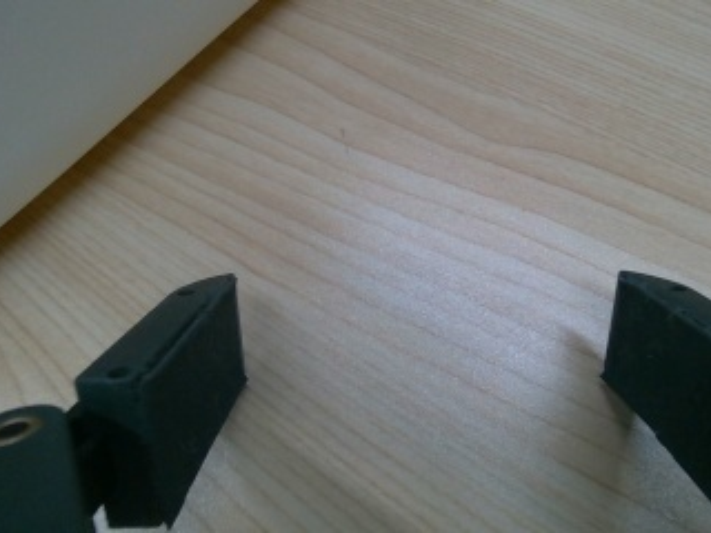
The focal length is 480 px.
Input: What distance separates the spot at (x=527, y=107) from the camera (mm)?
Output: around 144 millimeters
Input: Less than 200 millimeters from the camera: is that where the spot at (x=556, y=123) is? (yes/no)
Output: yes
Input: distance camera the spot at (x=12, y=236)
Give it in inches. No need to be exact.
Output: around 5 inches
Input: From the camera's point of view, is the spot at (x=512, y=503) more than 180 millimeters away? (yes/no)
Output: no
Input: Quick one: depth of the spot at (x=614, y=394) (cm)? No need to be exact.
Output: around 10 centimeters
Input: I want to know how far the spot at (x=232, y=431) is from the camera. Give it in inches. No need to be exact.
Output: around 4 inches
